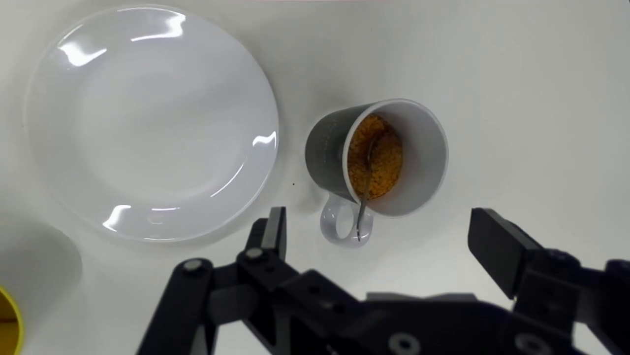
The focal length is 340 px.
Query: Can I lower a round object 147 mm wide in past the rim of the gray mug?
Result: No
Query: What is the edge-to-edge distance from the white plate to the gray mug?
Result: 28 mm
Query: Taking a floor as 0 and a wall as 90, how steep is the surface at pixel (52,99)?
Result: 18°
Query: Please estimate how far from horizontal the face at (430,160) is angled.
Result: 88°
